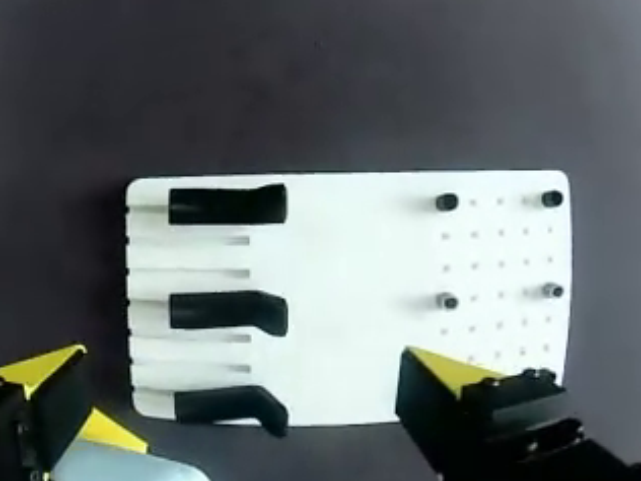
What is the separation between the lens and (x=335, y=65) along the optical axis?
26.4 cm

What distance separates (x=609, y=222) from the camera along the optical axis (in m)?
0.272

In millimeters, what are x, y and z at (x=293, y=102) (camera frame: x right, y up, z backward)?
(-16, 88, -263)

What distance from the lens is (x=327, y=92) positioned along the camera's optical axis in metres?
0.264

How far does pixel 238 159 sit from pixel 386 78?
0.111 metres

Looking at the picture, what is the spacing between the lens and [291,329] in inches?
10.11

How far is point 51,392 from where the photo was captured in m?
0.077

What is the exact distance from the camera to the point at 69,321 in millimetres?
257

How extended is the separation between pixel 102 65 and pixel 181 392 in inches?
8.99

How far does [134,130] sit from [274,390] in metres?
0.192

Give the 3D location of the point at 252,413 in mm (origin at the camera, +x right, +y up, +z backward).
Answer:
(-37, -101, -234)

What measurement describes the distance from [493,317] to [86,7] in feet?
1.210

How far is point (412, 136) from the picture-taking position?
266 mm

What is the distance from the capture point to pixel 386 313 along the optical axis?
0.851 ft

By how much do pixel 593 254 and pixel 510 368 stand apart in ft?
0.339

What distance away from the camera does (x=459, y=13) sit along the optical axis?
0.877ft

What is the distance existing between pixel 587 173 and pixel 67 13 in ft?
1.356

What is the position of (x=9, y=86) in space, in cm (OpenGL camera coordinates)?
(-24.0, 11.8, -25.4)
